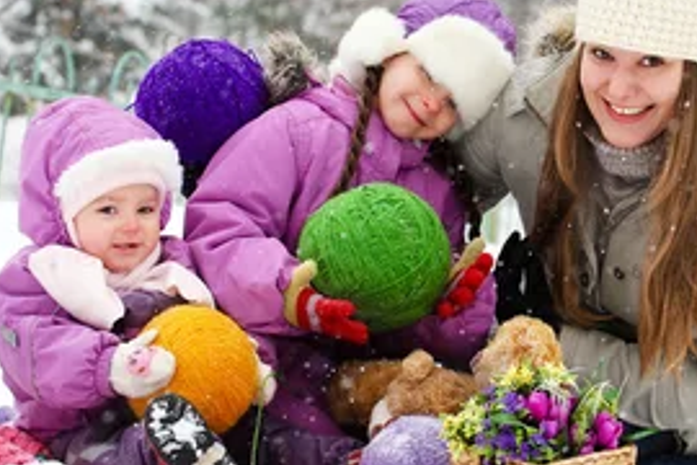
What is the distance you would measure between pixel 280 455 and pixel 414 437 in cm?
48

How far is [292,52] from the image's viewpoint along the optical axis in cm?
444

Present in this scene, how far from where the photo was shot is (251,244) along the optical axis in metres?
3.92

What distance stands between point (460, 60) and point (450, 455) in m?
1.02

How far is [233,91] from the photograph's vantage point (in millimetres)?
4274

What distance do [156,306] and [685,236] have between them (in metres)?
1.25

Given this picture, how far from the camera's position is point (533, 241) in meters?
4.21

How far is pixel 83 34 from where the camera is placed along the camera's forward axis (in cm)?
1725

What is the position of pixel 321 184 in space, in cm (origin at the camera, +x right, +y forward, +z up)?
(-7, 409, 12)

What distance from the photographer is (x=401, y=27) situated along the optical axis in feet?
13.7

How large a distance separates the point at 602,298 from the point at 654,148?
0.46 m

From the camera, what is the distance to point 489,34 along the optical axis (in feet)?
13.5

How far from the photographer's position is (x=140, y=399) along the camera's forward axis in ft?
12.3

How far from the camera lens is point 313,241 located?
3824 millimetres

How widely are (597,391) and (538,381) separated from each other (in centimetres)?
13

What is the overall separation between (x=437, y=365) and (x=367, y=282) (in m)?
0.29

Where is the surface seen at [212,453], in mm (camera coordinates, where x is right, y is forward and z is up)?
(-280, 3505, -460)

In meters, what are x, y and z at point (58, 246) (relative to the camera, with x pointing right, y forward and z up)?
(-0.67, 3.88, -0.03)
